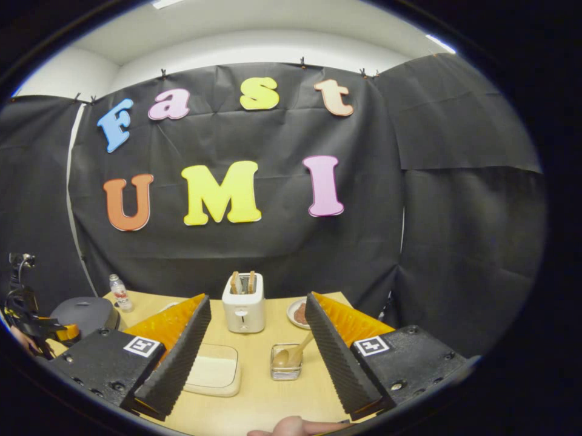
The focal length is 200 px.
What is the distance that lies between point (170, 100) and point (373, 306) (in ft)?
5.699

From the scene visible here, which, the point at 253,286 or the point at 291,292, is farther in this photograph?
the point at 291,292

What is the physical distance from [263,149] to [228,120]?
0.246 m

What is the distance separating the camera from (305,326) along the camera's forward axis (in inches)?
22.02

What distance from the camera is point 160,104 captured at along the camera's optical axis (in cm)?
69.7

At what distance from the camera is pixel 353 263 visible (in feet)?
3.064

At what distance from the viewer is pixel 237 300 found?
51.2 cm

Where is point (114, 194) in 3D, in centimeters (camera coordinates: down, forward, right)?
(-14.9, 67.5, -87.3)

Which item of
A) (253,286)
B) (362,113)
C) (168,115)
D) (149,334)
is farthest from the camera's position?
(362,113)

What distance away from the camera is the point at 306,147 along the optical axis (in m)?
0.882

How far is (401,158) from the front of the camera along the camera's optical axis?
90.7cm

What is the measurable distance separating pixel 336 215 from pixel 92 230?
1.284m

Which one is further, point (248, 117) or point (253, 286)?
point (248, 117)

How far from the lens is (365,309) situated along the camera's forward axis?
962mm

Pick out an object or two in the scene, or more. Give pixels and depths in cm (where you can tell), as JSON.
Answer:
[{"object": "bottle", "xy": [120, 292], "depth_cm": 48.0}, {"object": "cooker", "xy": [85, 313]}, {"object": "holder", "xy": [285, 362], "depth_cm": 35.5}, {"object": "clear rice container", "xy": [214, 369]}, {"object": "white toaster", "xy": [244, 303], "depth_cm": 50.7}, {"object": "small plate", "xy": [297, 313], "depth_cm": 64.2}]

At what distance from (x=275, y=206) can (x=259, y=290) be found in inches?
17.19

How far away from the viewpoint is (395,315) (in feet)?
2.925

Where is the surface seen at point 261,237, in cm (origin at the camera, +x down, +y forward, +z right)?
(10.1, 86.5, -13.1)
